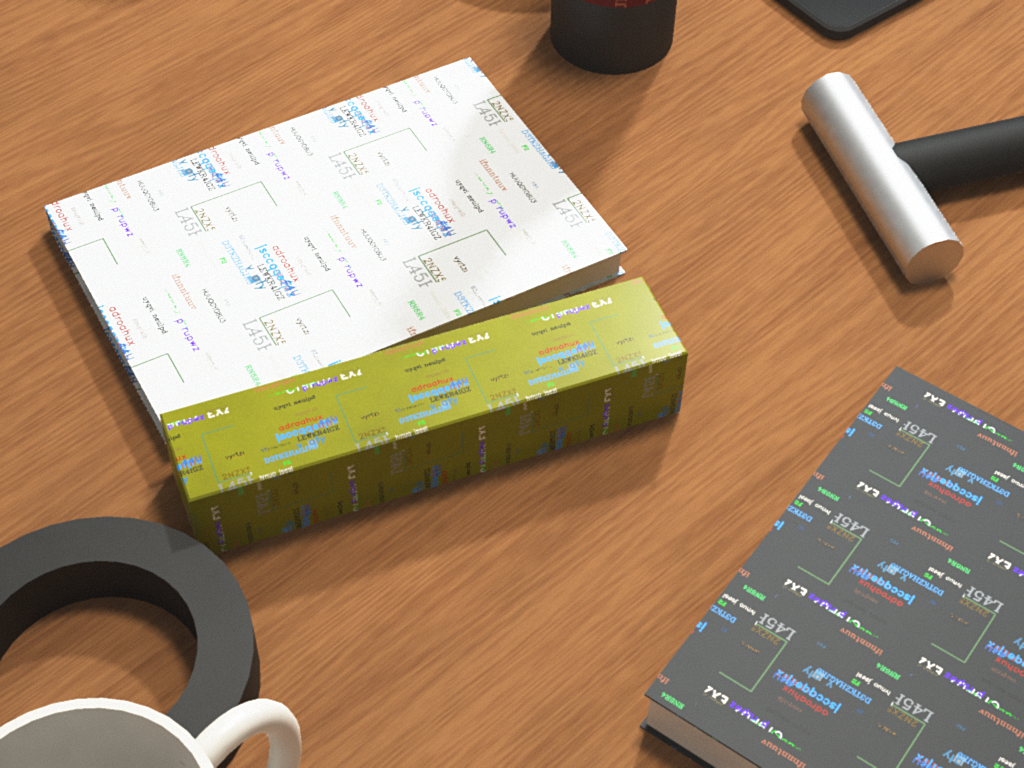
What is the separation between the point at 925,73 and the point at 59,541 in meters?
0.463

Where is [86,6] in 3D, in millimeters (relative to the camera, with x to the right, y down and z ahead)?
(-209, -186, 850)

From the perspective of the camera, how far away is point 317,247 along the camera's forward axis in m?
0.727

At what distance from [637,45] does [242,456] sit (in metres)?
0.303

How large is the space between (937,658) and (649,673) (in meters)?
0.100

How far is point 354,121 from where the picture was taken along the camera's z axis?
0.777 metres

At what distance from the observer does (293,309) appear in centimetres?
70.5

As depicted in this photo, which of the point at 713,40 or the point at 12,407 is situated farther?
the point at 713,40

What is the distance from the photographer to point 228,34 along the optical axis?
0.837 meters

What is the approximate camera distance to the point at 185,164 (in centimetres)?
75.8

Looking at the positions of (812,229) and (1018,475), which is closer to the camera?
(1018,475)

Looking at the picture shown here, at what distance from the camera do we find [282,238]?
730 millimetres

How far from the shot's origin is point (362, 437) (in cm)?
63.5

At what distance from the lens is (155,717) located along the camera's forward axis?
1.596ft

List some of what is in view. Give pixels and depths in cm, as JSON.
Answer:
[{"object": "book", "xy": [330, 239], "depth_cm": 73.0}]

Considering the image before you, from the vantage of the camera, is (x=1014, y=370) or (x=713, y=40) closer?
(x=1014, y=370)

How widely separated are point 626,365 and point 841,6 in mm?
282

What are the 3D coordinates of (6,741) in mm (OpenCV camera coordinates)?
(-142, 100, 485)
